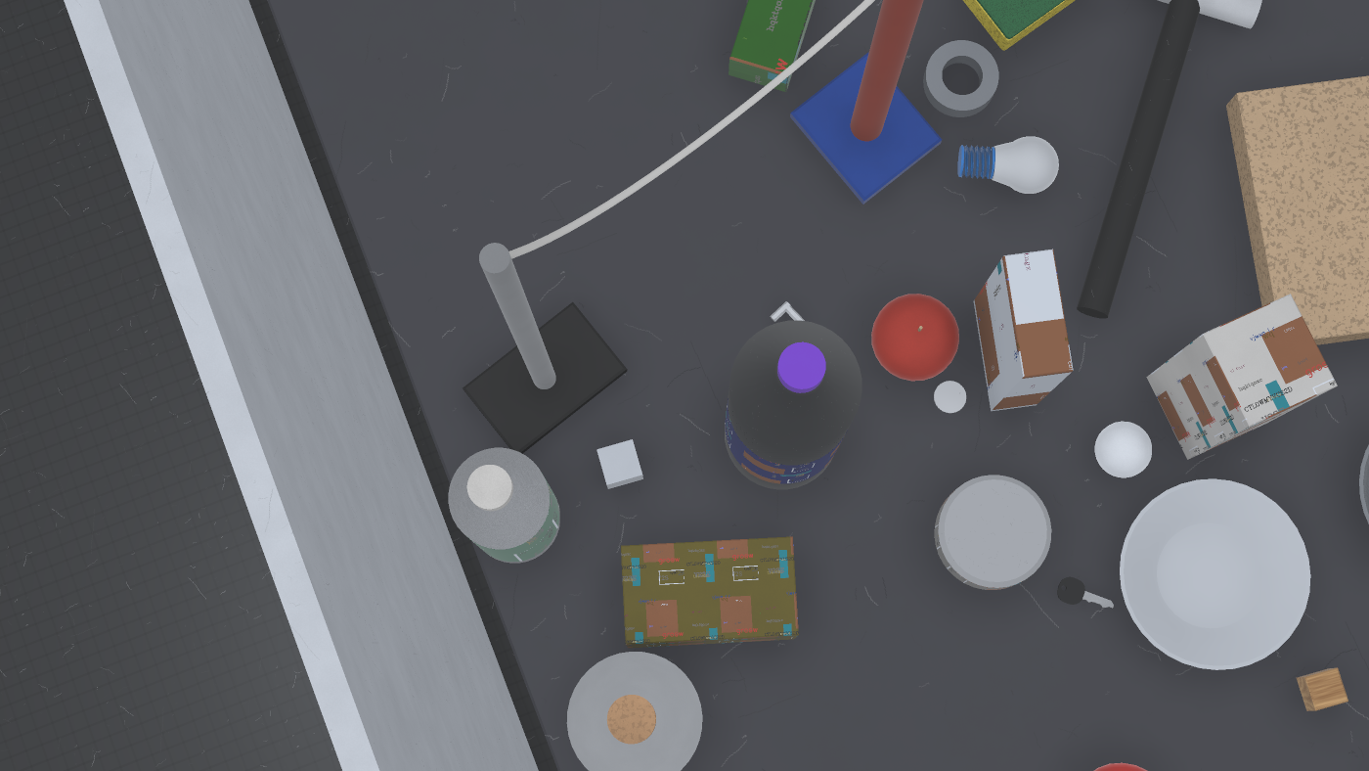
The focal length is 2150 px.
**Question:** need distance the box at (x=709, y=592) to the bulb at (x=1012, y=163)
(Unit: m) Leave out the unit.
**Answer:** 0.41

**Question:** What's the camera depth reading for the point at (x=1319, y=258) in m? Leave out the unit.
**Answer:** 1.64

**Question:** What depth would a depth sensor at the camera report for the point at (x=1121, y=437) in m? Leave out the unit.
**Answer:** 1.61

**Question:** Can you estimate how far the point at (x=779, y=57) is from the point at (x=1037, y=377) in m? Leave out the unit.
**Answer:** 0.34

**Question:** please estimate depth for the bulb at (x=1012, y=163)
(Unit: m) Leave out the unit.
**Answer:** 1.65

**Question:** Say how far the point at (x=524, y=698) is from the point at (x=684, y=516). (Unit: m) Leave out the unit.
**Answer:** 0.85

**Question:** Where along the depth axis is the point at (x=1180, y=207), counting from the camera in m? Leave out the unit.
**Answer:** 1.68

